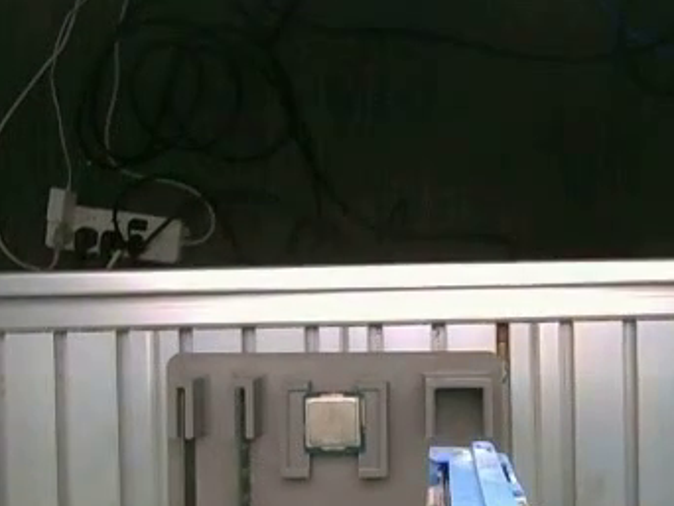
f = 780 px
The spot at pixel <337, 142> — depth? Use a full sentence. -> The z-distance from the camera to the spot at pixel <337, 142> is 4.4 feet.
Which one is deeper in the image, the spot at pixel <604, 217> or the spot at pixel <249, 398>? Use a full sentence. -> Checking the spot at pixel <249, 398> against the spot at pixel <604, 217>, the farther from the camera turns out to be the spot at pixel <604, 217>.
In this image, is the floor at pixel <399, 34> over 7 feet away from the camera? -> no
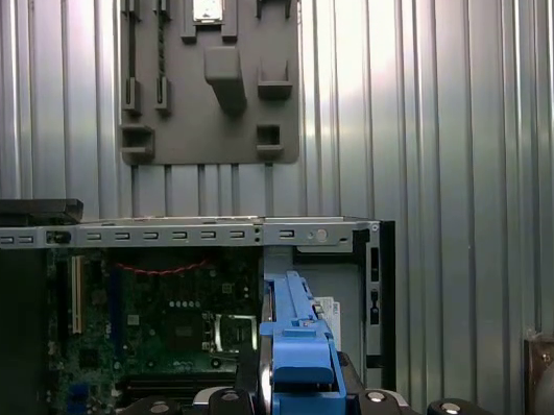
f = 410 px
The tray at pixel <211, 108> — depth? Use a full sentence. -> The z-distance from the camera to the tray at pixel <211, 108> is 1.6 feet.
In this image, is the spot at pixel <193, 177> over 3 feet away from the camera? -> no
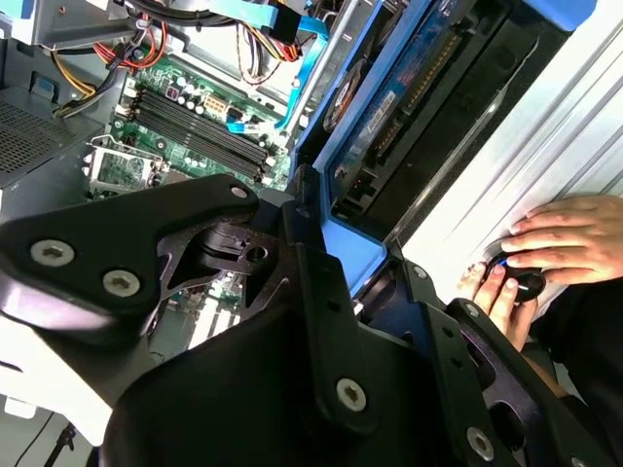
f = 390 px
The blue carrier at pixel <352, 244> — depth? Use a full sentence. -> The z-distance from the camera to the blue carrier at pixel <352, 244> is 0.4 feet.
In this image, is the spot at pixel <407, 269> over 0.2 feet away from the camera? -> yes
